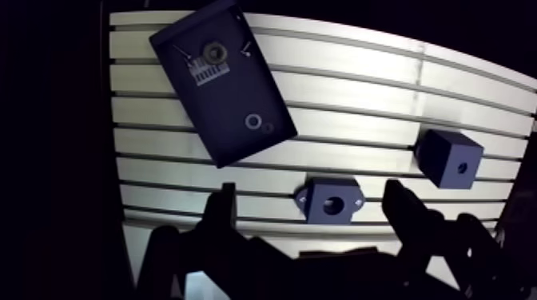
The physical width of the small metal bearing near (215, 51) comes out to 32 mm.
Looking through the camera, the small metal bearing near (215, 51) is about 396 mm away.
